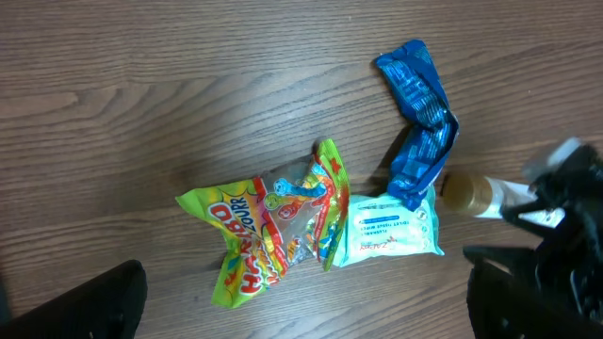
whats the distance gripper tips -> the blue wrapper at (407, 67)
(in inches) Round it. Number only.
11
whats the distance gripper tips -> the packet at (386, 231)
(in inches) Round it. Number only.
10
